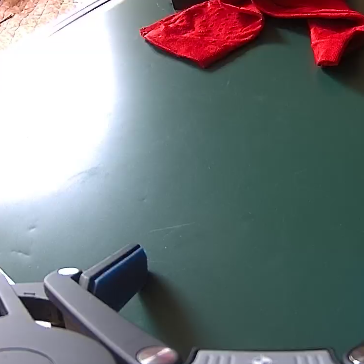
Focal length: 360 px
Am I right that the spot at pixel (335,231) is closer to the camera than the spot at pixel (253,138), or not?
1: No 2: Yes
Answer: 2: Yes
Of the spot at pixel (278,283) and the spot at pixel (119,230), is the latter farther from the camera?
1: Yes 2: No
Answer: 1: Yes
Find the distance between the green table at pixel (284,141) and the camera.
1: 13.4 inches 2: 7.9 inches
Answer: 2: 7.9 inches
How far away does the spot at pixel (62,261) sit from the point where this was shot?
1: 2.0 inches 2: 6.8 inches 3: 3.7 inches 4: 1.1 inches
Answer: 2: 6.8 inches
How distant is the green table at pixel (284,141) from the spot at pixel (119,230)?
1: 6.7 inches 2: 4.1 inches
Answer: 2: 4.1 inches
For this image, determine the depth of the spot at pixel (186,270).
1: 1.8 inches 2: 11.7 inches 3: 3.3 inches 4: 6.2 inches
Answer: 4: 6.2 inches
